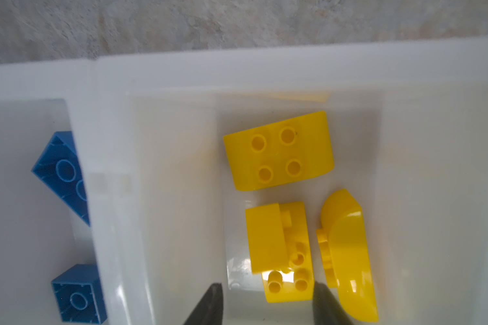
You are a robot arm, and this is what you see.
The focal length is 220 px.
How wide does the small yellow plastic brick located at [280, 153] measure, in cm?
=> 3.2 cm
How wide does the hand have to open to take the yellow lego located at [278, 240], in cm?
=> 3.6 cm
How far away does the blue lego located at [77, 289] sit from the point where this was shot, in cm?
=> 15.4 cm
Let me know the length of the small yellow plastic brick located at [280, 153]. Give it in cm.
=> 5.8 cm
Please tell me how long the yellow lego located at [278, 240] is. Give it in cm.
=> 5.9 cm
